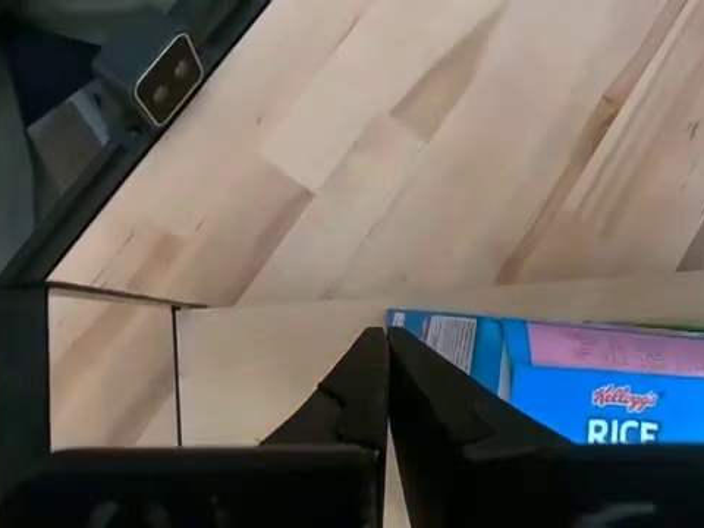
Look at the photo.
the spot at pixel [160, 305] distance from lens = 26.7 centimeters.
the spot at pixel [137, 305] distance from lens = 26.7 centimeters.
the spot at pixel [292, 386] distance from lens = 23.0 centimeters.
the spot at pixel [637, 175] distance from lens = 31.4 centimeters.
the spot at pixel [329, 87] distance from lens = 29.6 centimeters.
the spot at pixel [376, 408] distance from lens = 6.7 centimeters.
